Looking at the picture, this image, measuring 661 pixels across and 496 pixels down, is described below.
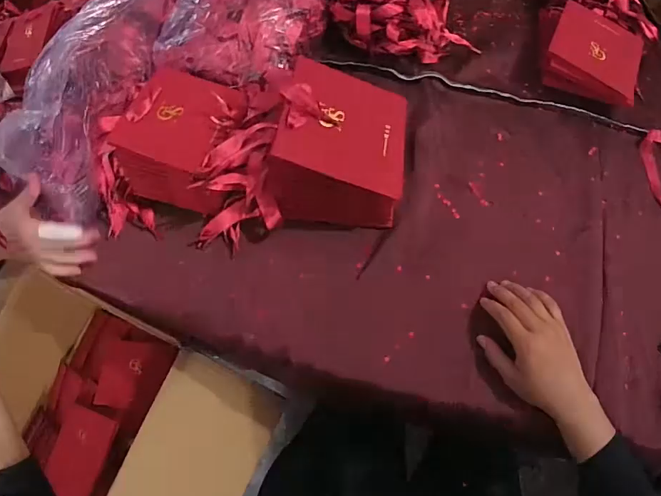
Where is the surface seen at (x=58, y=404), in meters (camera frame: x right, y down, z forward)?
(-0.545, 0.327, 0.727)

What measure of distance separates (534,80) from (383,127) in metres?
0.28

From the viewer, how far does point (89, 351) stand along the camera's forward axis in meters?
0.80

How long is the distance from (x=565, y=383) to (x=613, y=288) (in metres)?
0.16

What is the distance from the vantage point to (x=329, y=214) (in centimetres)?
48.0

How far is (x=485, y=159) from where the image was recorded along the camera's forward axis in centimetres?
52.4

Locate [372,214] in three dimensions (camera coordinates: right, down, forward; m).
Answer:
(0.046, -0.036, 0.475)

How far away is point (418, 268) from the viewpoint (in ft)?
1.57

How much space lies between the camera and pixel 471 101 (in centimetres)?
55.3

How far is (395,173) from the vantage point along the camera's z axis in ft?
1.54

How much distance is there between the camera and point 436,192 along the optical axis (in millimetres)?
508

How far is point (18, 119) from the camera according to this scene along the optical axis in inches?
18.60

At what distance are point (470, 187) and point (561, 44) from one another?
0.27 meters

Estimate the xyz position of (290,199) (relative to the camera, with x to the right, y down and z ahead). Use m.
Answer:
(-0.043, -0.053, 0.475)

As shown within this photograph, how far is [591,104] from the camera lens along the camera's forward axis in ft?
1.68
